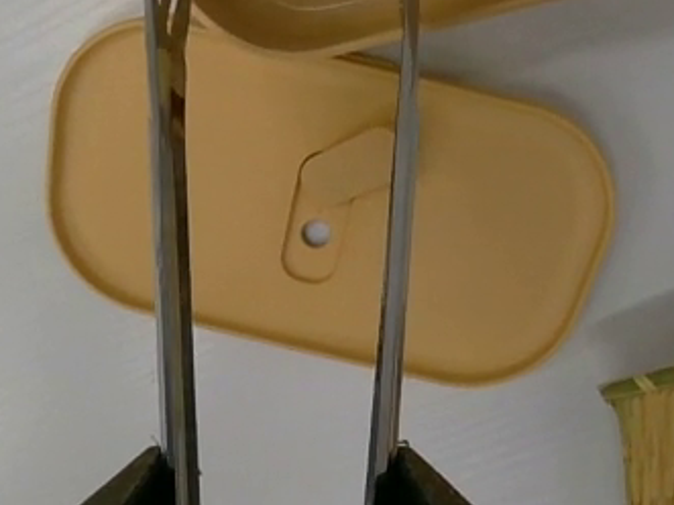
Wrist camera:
| distance from camera to point (434, 151) (millimetres) | 265 |
| point (453, 400) camera range (millimetres) | 300 |
| range to point (277, 208) (millimetres) | 276 |
| 3D dist point (277, 208) to point (434, 151) (millimetres) | 55 |
| point (501, 267) camera range (millimetres) | 277 |
| point (485, 349) observed depth (millimetres) | 287 |
